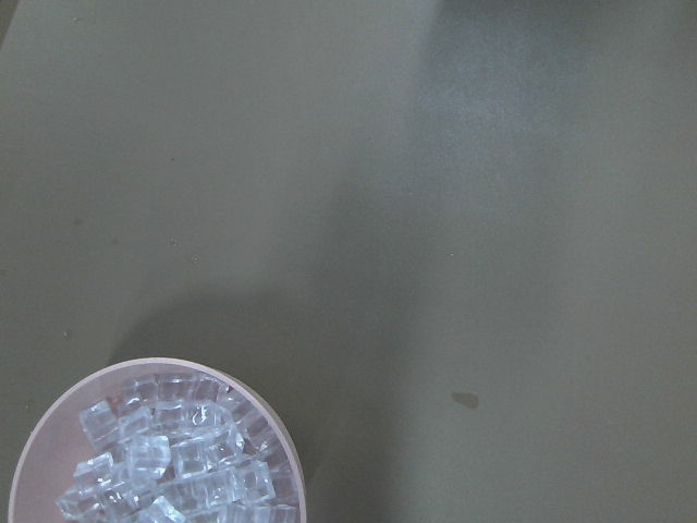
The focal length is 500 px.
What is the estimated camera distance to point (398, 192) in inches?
16.72

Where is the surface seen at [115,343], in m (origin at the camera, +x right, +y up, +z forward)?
(-0.203, -0.073, 0.437)

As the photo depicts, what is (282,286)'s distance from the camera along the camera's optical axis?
0.43 metres

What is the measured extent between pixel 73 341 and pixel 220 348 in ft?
0.44

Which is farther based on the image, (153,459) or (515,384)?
(515,384)

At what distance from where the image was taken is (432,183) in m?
0.42

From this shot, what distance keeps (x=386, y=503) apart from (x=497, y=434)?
103 mm

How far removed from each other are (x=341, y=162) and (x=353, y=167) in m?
0.01

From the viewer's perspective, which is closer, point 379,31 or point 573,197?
point 573,197

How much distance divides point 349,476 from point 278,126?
11.81 inches

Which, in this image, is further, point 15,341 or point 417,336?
point 15,341

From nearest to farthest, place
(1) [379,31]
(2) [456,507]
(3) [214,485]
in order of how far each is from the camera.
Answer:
(3) [214,485], (2) [456,507], (1) [379,31]

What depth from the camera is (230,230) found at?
1.436 feet

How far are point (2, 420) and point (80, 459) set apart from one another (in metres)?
0.13

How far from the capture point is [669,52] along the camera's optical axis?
412 mm

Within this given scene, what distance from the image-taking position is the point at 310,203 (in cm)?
43.2

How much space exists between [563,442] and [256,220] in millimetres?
305

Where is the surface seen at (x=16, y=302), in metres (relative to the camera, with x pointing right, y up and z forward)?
(-0.300, -0.038, 0.453)

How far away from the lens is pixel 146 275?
442mm

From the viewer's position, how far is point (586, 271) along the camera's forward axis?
1.311 ft

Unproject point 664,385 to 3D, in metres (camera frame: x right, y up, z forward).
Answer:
(0.240, -0.096, 0.383)

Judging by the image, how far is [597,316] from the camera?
0.40m

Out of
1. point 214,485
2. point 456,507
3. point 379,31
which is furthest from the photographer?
point 379,31
